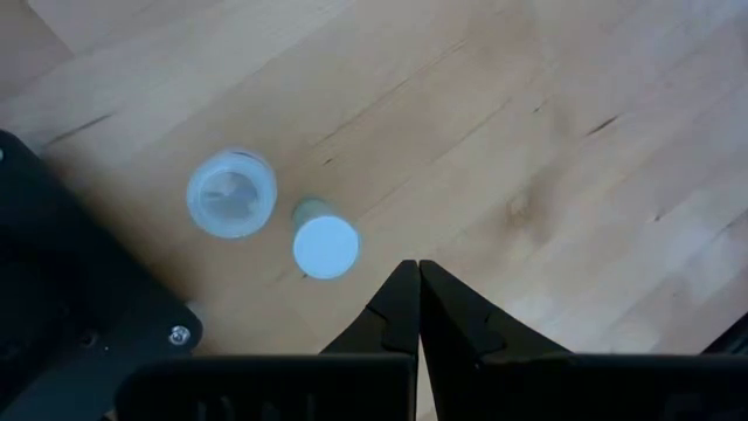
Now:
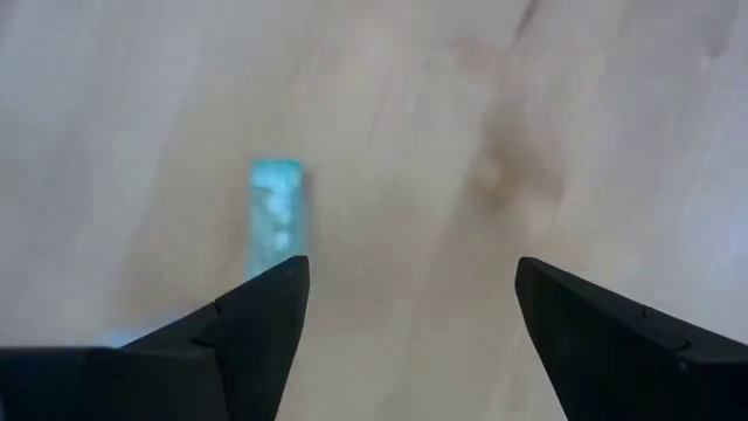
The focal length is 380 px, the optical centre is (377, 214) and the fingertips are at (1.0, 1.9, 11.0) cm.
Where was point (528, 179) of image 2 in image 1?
[534, 222]
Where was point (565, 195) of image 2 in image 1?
[544, 245]
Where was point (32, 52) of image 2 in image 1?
out of view
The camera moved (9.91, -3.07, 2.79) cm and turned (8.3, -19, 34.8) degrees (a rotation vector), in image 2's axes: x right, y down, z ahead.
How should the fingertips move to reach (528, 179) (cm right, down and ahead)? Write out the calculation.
Same point in image 1: (534, 222)
Lens distortion: small
With the camera's turn undone = (534, 222) rotated by (-8.3, 19, -34.8) degrees = (689, 128)
Disparity in x = 689 − 528 = 161 px
Pixels from centre = 689 − 377 = 312 px
Depth = (focal length × move right − pixels from centre × move ahead) / disparity = (380 × 9.91 − 312 × 2.79) / 161 = (3765.8 − 870.48) / 161 = 2895.32 / 161 = 18.0 cm
Right of the camera = (x − centre x) × depth / focal length = (528 − 377) × 18.0 / 380 = 7.2 cm
Down from the camera = (y − centre y) × depth / focal length = (179 − 214) × 18.0 / 380 = -1.7 cm
From the fingertips = (right, down, depth) − fingertips = (7.2, -1.7, 18.0) − (1.0, 1.9, 11.0) = (6.2, -3.6, 7.0) cm
Between the fingers? no
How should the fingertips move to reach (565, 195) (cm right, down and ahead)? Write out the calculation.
Same point in image 1: (544, 245)
Lens distortion: small
With the camera's turn undone = (544, 245) rotated by (-8.3, 19, -34.8) degrees = (722, 142)
Disparity in x = 722 − 565 = 157 px
Pixels from centre = 722 − 377 = 345 px
Depth = (focal length × move right − pixels from centre × move ahead) / disparity = (380 × 9.91 − 345 × 2.79) / 157 = (3765.8 − 962.55) / 157 = 2803.25 / 157 = 17.9 cm
Right of the camera = (x − centre x) × depth / focal length = (565 − 377) × 17.9 / 380 = 8.9 cm
Down from the camera = (y − centre y) × depth / focal length = (195 − 214) × 17.9 / 380 = -0.9 cm
From the fingertips = (right, down, depth) − fingertips = (8.9, -0.9, 17.9) − (1.0, 1.9, 11.0) = (7.9, -2.8, 6.9) cm
Between the fingers? no
